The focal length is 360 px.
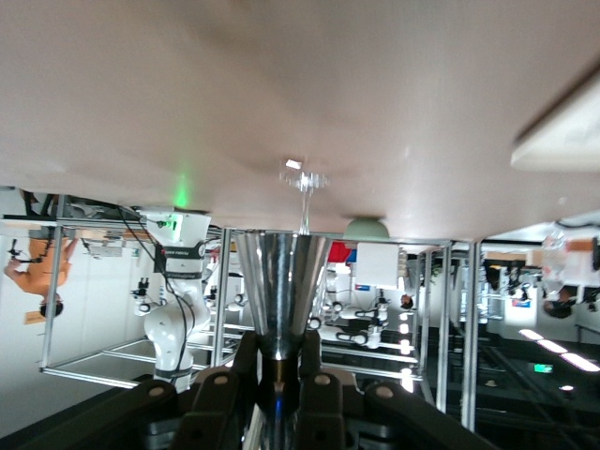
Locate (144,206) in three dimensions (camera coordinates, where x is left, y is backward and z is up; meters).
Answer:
(0.482, -1.104, 0.068)

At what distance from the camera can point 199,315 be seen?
1.142 m

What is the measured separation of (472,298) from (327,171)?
1313mm

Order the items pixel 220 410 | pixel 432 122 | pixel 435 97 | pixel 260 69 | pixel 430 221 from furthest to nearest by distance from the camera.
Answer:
1. pixel 430 221
2. pixel 432 122
3. pixel 435 97
4. pixel 260 69
5. pixel 220 410

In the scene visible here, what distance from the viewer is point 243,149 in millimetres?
402

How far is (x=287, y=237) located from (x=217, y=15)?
0.116 metres

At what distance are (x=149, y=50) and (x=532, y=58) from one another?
209 millimetres

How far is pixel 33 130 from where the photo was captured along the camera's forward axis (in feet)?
1.232

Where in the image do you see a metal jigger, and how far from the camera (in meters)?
[281, 292], 0.136 meters

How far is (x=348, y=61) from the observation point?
204mm

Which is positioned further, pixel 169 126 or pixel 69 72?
pixel 169 126

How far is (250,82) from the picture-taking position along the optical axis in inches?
9.39

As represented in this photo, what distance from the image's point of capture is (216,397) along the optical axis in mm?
107

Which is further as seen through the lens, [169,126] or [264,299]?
[169,126]

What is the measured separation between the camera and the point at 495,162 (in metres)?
0.386

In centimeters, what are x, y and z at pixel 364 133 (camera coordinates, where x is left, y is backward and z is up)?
(-5.4, -32.3, 8.5)

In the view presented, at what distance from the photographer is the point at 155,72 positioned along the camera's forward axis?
23.2 centimetres

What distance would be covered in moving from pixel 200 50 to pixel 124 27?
0.126 ft
